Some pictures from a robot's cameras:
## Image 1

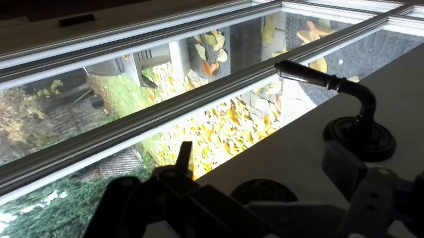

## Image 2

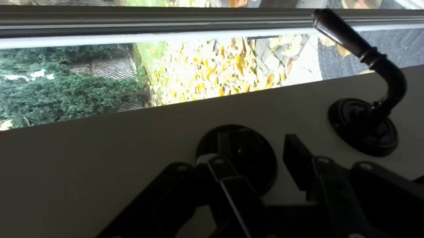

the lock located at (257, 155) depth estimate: 0.178 m.
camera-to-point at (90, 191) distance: 0.149 m.
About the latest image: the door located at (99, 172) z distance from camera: 0.157 m.
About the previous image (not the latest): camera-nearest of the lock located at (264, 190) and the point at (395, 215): The point at (395, 215).
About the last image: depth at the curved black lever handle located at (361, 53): 0.219 m.
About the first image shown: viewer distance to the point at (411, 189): 0.111 m.
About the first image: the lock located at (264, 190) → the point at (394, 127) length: 0.182 m.
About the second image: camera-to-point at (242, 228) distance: 0.075 m.
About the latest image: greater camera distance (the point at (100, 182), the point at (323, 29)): The point at (323, 29).
